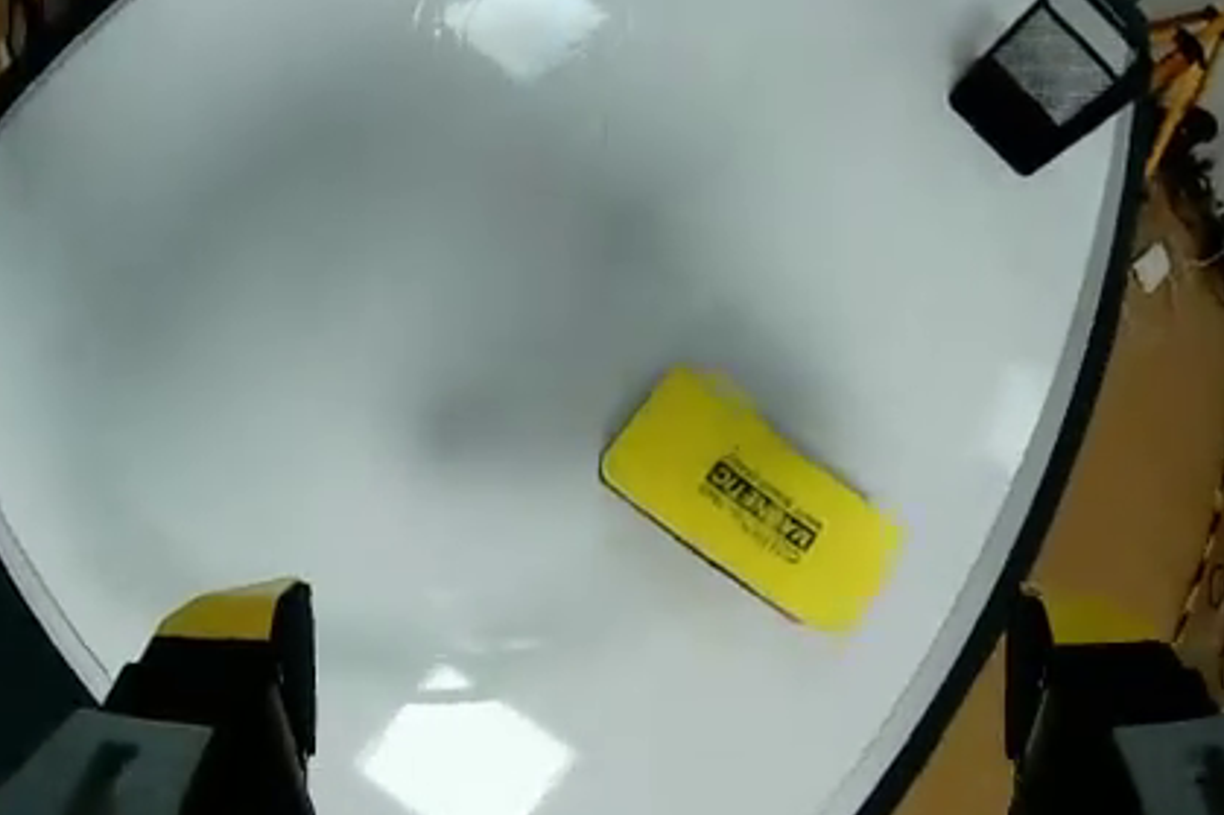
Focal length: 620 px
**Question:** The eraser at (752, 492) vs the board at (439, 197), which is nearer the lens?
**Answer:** eraser

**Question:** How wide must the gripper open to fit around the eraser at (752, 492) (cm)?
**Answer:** 5.0

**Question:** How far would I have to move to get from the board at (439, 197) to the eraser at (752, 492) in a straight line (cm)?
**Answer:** 16.8

